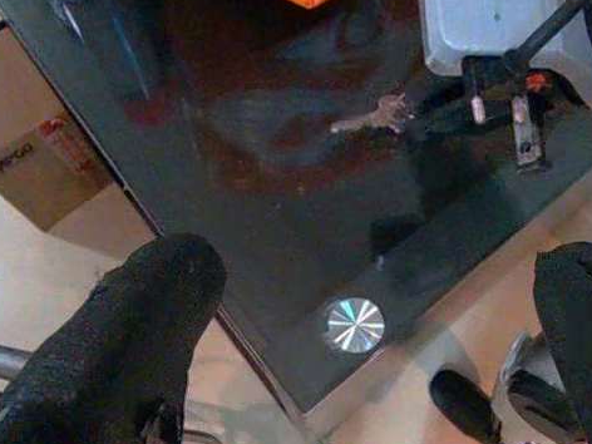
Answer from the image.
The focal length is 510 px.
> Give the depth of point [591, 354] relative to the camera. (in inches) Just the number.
3.0
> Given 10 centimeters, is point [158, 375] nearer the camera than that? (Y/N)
Y
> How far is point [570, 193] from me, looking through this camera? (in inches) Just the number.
12.1
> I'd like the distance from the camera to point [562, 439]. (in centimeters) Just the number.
42.2
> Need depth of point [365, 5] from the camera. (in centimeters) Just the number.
36.5
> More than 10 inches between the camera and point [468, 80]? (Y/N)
N
